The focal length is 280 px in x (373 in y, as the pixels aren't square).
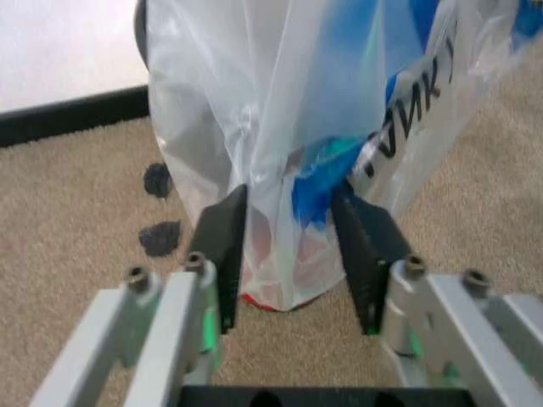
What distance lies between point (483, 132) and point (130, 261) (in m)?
0.654

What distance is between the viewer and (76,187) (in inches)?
18.27

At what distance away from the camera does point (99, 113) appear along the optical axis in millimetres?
514

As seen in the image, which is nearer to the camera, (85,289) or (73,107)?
(85,289)

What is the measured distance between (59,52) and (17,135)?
159 millimetres

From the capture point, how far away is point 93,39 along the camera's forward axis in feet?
1.449

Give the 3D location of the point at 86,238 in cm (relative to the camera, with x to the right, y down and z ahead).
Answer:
(-28.0, 3.8, 41.8)

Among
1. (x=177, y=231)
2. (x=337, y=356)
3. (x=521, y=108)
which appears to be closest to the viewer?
(x=337, y=356)

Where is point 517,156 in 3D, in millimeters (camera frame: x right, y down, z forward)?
(454, -68, 505)

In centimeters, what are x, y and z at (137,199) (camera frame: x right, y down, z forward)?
(-21.9, -0.7, 45.6)

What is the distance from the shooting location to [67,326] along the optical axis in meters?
0.354

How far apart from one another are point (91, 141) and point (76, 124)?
36mm

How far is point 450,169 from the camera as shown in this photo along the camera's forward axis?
484mm

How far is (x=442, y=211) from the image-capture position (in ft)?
1.446

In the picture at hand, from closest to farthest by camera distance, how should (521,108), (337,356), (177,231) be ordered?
(337,356), (177,231), (521,108)

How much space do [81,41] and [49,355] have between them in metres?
0.352

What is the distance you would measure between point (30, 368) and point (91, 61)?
0.354 m

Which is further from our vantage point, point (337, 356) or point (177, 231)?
point (177, 231)

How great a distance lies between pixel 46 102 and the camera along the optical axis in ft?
1.562

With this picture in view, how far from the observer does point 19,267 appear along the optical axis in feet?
1.290

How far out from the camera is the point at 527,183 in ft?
1.557

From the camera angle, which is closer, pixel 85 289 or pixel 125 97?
pixel 85 289

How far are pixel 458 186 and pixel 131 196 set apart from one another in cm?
55.3
